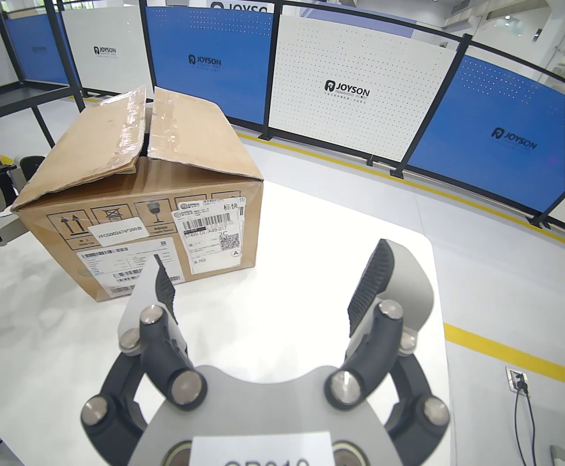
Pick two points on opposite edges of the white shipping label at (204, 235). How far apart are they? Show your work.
Real size ~ 7.7 cm
Opposite edges: (182, 239), (243, 229)
Size in the image = sqrt((243 - 182)**2 + (239 - 229)**2) = 62 px
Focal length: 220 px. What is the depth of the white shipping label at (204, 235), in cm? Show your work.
Depth = focal length * real size / size in the image = 220 * 7.7 / 62 = 27.3 cm
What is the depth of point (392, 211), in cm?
170.9
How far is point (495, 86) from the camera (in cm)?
152.2
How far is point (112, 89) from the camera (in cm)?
270.3
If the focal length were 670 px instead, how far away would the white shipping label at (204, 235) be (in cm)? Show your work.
Depth = focal length * real size / size in the image = 670 * 7.7 / 62 = 83.2 cm
